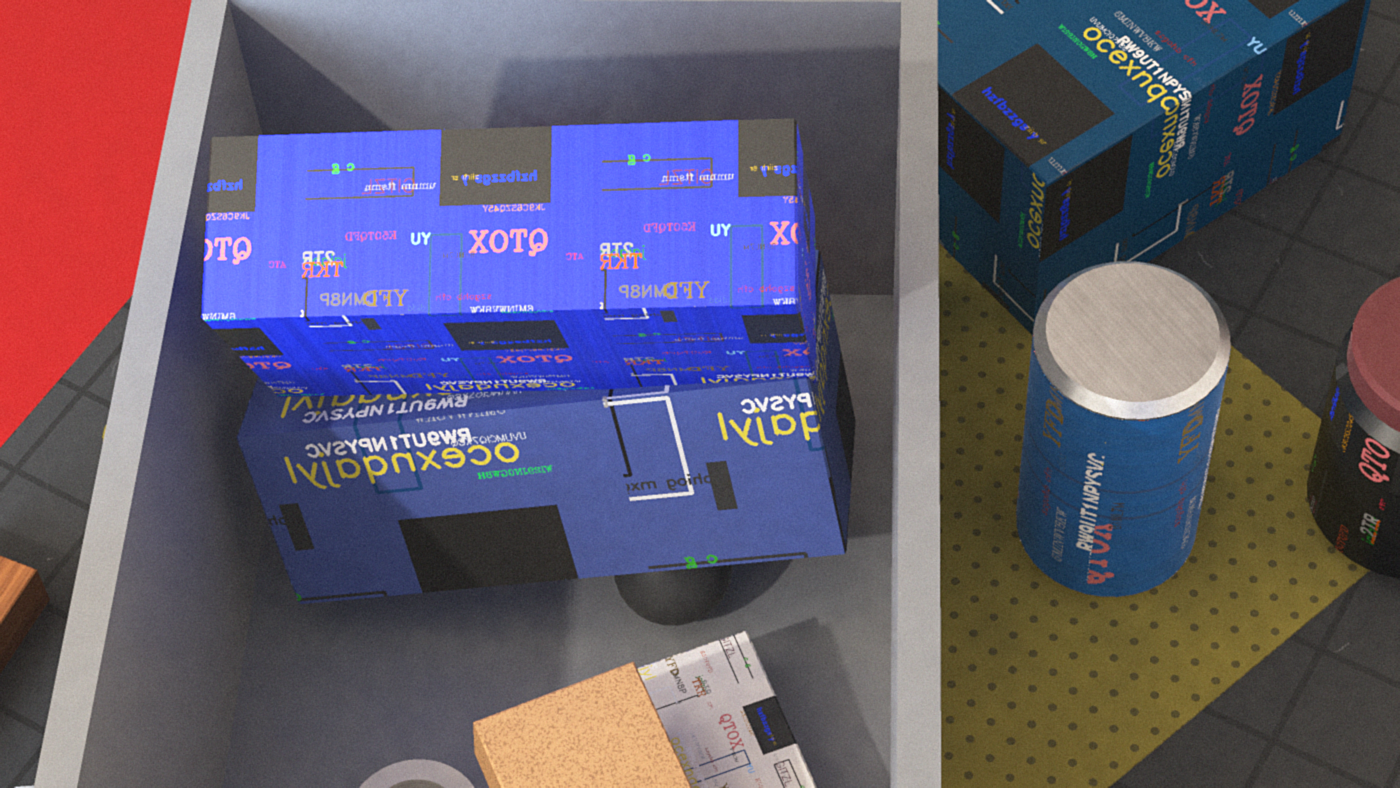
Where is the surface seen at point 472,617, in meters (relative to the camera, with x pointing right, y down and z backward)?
(-0.083, 0.082, -1.037)

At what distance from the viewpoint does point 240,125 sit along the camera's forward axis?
1015 millimetres

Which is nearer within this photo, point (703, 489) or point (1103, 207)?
point (703, 489)

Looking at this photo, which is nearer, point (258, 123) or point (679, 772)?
point (679, 772)

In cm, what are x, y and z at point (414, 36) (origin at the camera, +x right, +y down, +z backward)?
(-10.1, -12.7, -100.4)

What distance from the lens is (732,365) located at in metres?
0.92

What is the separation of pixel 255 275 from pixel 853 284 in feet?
1.02

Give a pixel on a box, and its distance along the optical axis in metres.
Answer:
(553, 479), 0.965 metres

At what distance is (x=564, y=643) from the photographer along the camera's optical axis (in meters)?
1.03

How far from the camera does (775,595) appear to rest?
1.04m

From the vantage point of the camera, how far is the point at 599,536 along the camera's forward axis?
0.98 meters

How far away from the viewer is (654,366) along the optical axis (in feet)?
3.01

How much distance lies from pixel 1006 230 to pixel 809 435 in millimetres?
171

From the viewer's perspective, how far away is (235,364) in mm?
1012

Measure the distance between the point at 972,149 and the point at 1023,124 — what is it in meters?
0.03

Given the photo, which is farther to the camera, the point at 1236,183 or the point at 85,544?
the point at 1236,183

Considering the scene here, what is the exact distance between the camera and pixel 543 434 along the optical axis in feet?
3.13

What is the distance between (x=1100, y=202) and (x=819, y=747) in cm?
23.3
